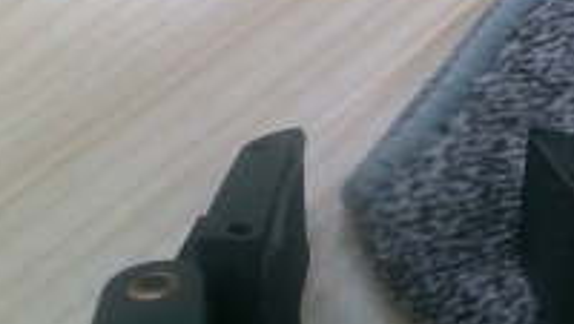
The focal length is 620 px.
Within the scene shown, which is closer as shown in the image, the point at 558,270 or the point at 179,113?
the point at 558,270

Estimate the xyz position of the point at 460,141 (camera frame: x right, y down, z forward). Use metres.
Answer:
(0.029, -0.003, 0.100)

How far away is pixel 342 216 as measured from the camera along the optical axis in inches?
3.96

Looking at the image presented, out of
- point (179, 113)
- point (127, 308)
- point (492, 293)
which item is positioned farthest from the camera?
point (179, 113)

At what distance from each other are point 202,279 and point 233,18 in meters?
0.083

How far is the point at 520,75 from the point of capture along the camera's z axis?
108mm

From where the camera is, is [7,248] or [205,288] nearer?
[205,288]

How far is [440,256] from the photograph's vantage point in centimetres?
9.3

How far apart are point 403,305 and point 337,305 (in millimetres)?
14

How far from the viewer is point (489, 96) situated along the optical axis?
0.106m

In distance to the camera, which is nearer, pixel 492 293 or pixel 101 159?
pixel 492 293

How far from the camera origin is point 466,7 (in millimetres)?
137

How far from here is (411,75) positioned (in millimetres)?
131

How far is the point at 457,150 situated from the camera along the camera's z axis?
0.325 ft

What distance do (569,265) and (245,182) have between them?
0.044m

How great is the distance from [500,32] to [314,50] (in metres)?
0.041

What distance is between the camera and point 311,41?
0.449 ft

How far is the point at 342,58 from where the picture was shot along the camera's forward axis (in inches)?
5.28

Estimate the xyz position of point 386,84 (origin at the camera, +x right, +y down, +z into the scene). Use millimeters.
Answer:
(21, -16, 130)

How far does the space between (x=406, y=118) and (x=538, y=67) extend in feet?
0.089

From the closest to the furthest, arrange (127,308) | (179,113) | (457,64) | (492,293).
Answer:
(127,308) → (492,293) → (457,64) → (179,113)

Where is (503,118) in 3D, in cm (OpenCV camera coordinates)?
(3.7, -0.7, 10.3)
